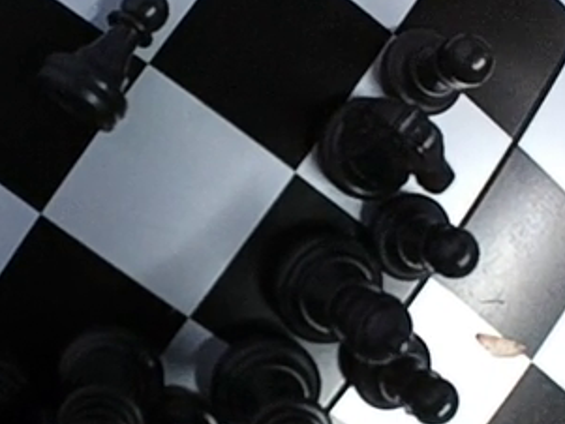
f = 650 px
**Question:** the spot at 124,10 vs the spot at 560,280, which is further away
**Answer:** The spot at 560,280

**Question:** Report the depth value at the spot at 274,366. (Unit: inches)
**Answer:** About 4.1 inches

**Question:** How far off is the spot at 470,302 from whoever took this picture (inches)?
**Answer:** About 4.8 inches

